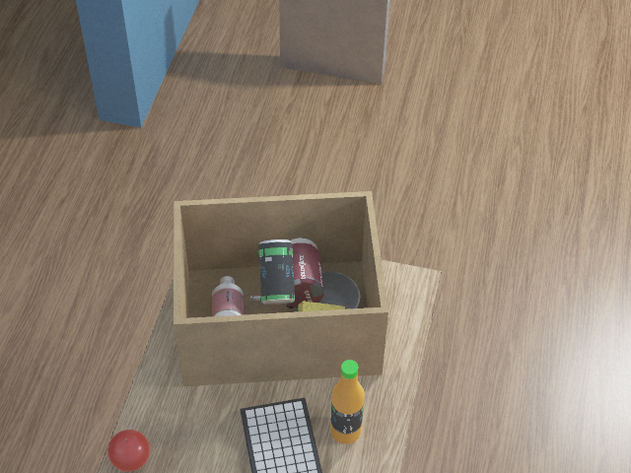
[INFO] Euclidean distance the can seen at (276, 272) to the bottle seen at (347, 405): 0.30 m
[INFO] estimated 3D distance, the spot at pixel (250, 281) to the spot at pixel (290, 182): 1.21 m
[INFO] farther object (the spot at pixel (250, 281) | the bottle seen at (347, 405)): the spot at pixel (250, 281)
